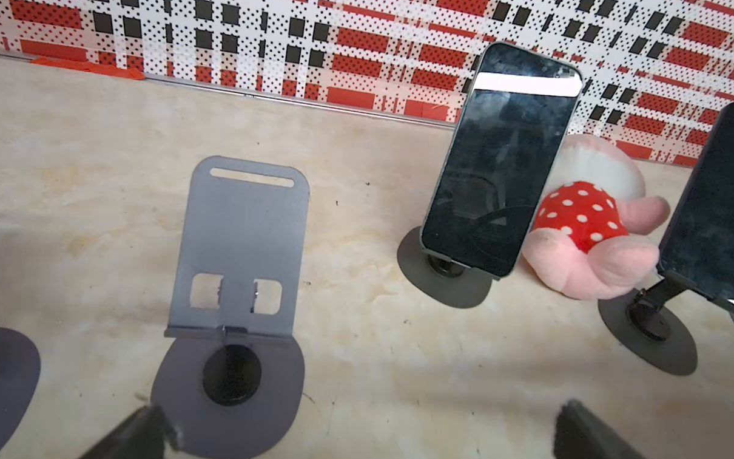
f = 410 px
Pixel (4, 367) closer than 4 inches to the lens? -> No
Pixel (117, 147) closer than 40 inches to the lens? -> Yes
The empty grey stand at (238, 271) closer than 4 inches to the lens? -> No
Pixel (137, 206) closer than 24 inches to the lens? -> Yes
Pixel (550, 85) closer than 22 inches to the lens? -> Yes
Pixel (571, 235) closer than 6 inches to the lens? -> No
